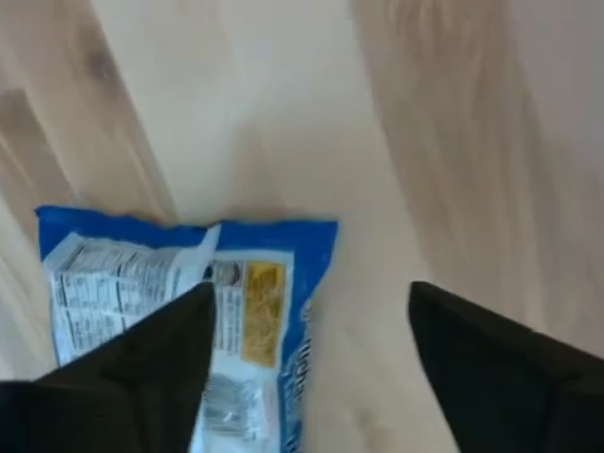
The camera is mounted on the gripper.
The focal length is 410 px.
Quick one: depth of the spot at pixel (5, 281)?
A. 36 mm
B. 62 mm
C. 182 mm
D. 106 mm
C.
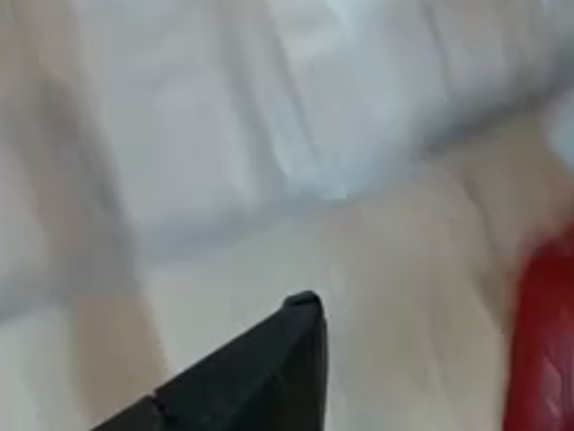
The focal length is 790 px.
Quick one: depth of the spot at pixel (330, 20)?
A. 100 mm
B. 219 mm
B.
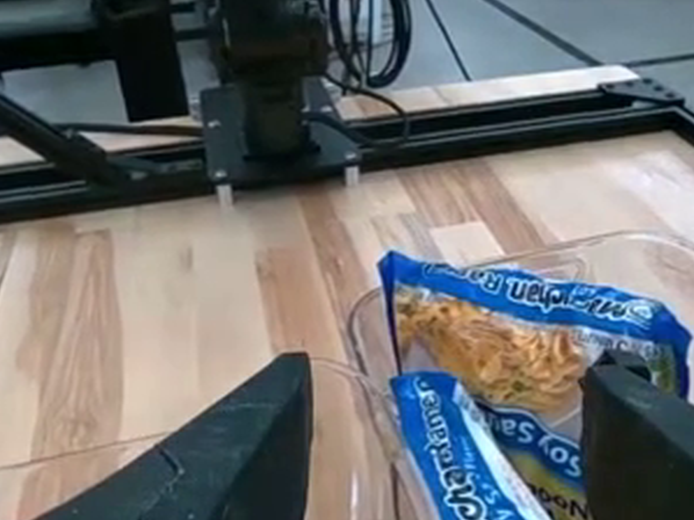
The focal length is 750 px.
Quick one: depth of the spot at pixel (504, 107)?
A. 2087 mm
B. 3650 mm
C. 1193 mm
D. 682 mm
D.
